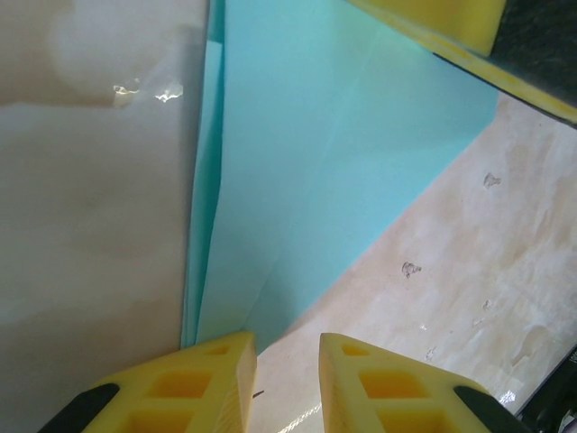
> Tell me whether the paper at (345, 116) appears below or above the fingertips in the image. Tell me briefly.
The paper at (345, 116) appears above the fingertips in the image.
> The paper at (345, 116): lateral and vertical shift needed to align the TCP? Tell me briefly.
0.015 m right and 0.056 m up should do it.
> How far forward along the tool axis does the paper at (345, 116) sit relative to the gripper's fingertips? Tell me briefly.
It's 0.022 m.
